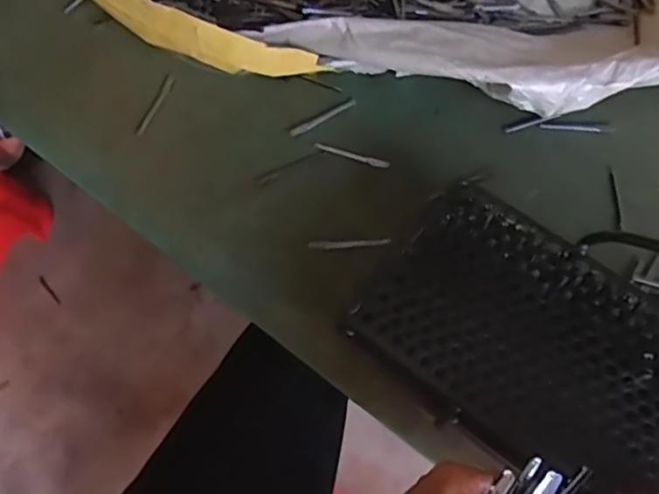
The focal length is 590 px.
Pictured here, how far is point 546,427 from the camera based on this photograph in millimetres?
361

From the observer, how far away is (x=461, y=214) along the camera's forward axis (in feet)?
1.343

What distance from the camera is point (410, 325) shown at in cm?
39.0

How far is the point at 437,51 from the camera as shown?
19.14 inches

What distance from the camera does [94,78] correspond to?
1.845 feet

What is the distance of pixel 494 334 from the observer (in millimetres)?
380

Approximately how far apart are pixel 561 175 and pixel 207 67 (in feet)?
1.094

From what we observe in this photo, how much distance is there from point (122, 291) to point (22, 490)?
1.226ft

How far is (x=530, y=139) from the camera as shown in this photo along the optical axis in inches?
20.28

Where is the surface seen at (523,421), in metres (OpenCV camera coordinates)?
(0.120, 0.108, 0.363)

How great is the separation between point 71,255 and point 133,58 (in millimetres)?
670

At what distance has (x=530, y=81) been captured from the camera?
468mm

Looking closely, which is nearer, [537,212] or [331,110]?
[537,212]

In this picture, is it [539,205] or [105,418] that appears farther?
[105,418]

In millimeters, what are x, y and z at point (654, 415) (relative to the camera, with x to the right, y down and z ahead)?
(198, 103, 358)

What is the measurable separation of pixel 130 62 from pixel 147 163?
0.372ft

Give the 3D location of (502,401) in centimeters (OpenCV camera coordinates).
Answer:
(10.8, 9.7, 36.9)

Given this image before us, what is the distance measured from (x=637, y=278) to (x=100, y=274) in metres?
0.903

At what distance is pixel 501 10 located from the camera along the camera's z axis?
0.552m

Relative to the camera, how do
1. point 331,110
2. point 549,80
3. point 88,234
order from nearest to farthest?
point 549,80 → point 331,110 → point 88,234

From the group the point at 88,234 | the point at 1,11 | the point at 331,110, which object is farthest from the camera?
the point at 88,234

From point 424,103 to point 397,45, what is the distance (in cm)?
5.8

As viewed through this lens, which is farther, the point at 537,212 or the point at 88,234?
the point at 88,234
